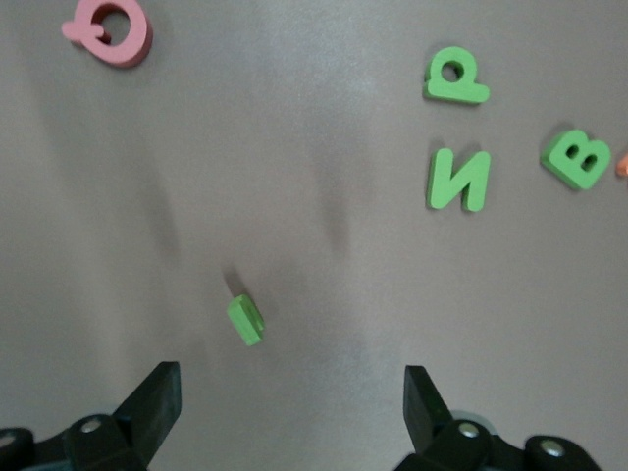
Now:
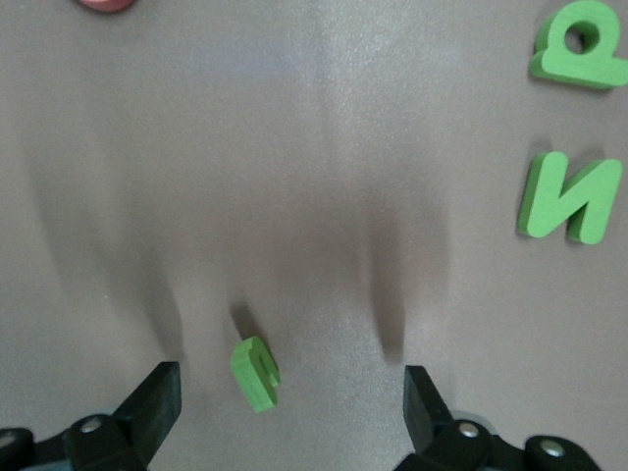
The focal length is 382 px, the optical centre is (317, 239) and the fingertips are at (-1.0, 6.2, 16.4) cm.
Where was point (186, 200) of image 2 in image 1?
[186, 197]
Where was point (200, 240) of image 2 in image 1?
[198, 226]
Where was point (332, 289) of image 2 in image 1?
[298, 257]
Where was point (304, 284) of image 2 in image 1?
[277, 254]
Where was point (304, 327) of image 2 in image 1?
[280, 285]
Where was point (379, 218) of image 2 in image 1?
[328, 202]
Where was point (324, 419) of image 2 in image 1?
[299, 354]
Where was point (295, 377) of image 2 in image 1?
[275, 324]
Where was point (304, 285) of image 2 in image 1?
[277, 254]
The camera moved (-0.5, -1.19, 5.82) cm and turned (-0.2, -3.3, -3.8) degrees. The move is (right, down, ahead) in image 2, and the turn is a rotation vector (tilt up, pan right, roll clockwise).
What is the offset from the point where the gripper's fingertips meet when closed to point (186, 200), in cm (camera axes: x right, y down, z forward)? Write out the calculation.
Match in image 1: (186, 197)
Lens distortion: small
With the camera's turn undone = (186, 197) rotated by (0.2, 3.3, 3.8) degrees = (213, 189)
Shift in x = 213 − 186 = 27 px
Pixels from centre = 213 − 317 = -104 px
Depth = (focal length × move right − pixels from centre × move ahead) / shift = (382 × (-0.5) − (-104) × 5.82) / 27 = (-191 − (-605.28)) / 27 = 414.28 / 27 = 15.3 cm
Right of the camera = (x − centre x) × depth / focal length = (186 − 317) × 15.3 / 382 = -5.2 cm
Down from the camera = (y − centre y) × depth / focal length = (200 − 239) × 15.3 / 382 = -1.6 cm
From the fingertips = (right, down, depth) − fingertips = (-5.2, -1.6, 15.3) − (-1.0, 6.2, 16.4) = (-4.2, -7.8, -1.1) cm
Is that point where the fingertips would close? no
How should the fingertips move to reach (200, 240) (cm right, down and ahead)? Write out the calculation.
Match in image 1: (198, 226)
Lens distortion: small
With the camera's turn undone = (198, 226) rotated by (0.2, 3.3, 3.8) degrees = (223, 218)
Shift in x = 223 − 200 = 23 px
Pixels from centre = 223 − 317 = -94 px
Depth = (focal length × move right − pixels from centre × move ahead) / shift = (382 × (-0.5) − (-94) × 5.82) / 23 = (-191 − (-547.08)) / 23 = 356.08 / 23 = 15.5 cm
Right of the camera = (x − centre x) × depth / focal length = (200 − 317) × 15.5 / 382 = -4.7 cm
Down from the camera = (y − centre y) × depth / focal length = (240 − 239) × 15.5 / 382 = 0.0 cm
From the fingertips = (right, down, depth) − fingertips = (-4.7, 0.0, 15.5) − (-1.0, 6.2, 16.4) = (-3.7, -6.2, -0.9) cm
Is that point where the fingertips would close? no
